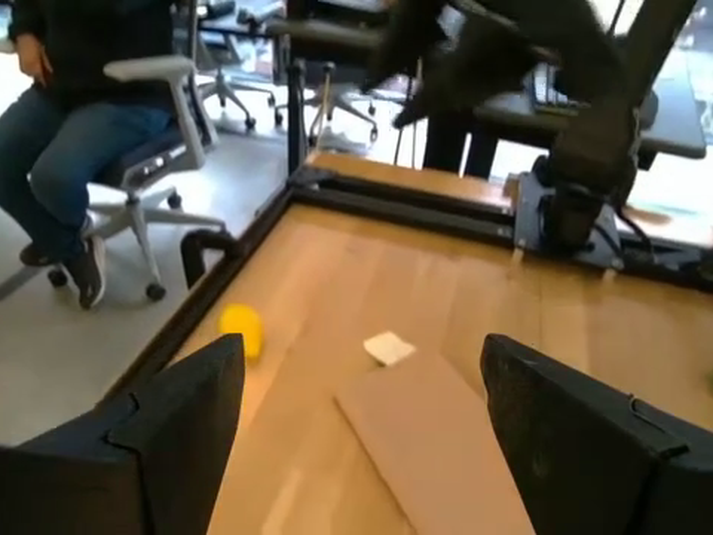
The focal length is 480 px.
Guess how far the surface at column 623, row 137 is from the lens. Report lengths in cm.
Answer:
52.1 centimetres
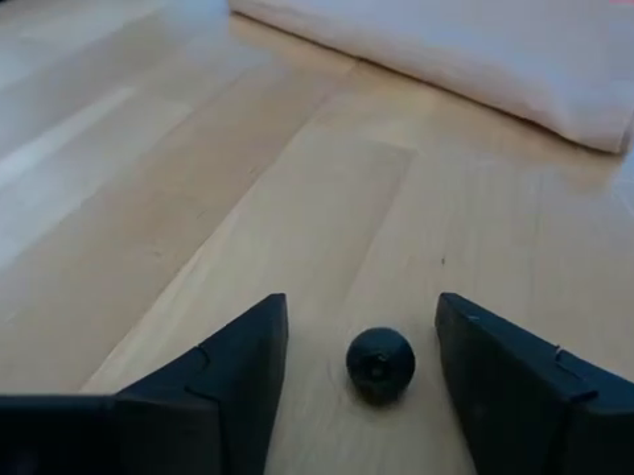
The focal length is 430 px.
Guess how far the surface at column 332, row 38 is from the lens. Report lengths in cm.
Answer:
22.8 centimetres
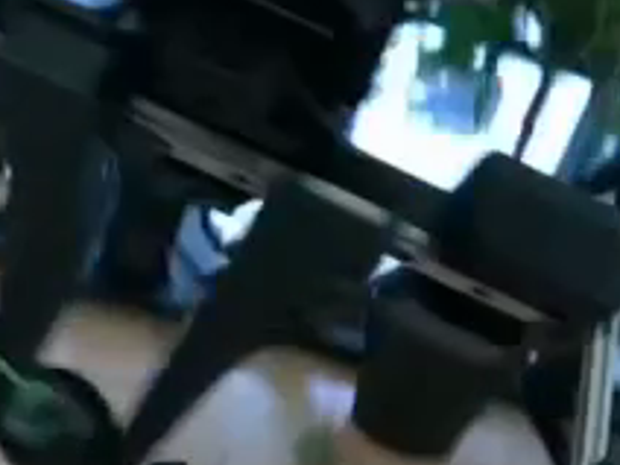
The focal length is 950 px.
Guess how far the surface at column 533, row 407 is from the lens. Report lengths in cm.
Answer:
79.3 centimetres
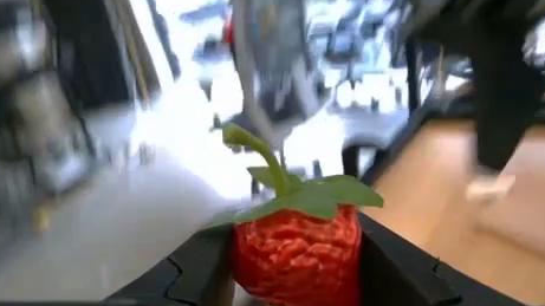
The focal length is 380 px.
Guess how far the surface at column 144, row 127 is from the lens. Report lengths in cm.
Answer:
393.6 centimetres
